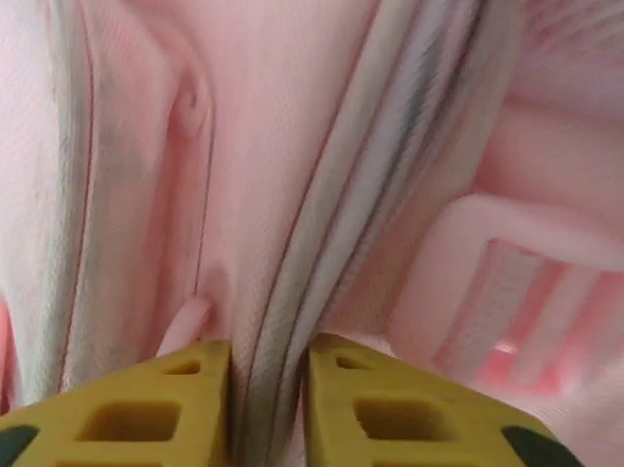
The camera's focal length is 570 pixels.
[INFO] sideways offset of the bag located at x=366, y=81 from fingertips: right: 0.5 in
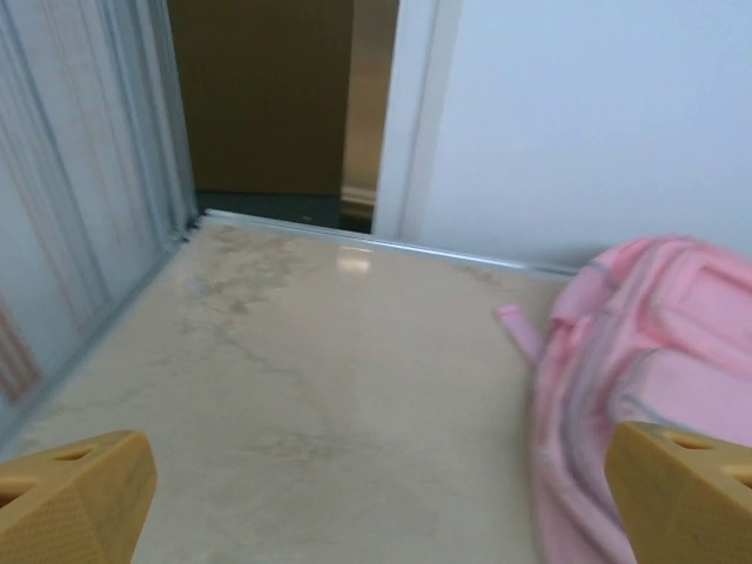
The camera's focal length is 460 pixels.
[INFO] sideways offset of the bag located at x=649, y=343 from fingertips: right: 8.4 in
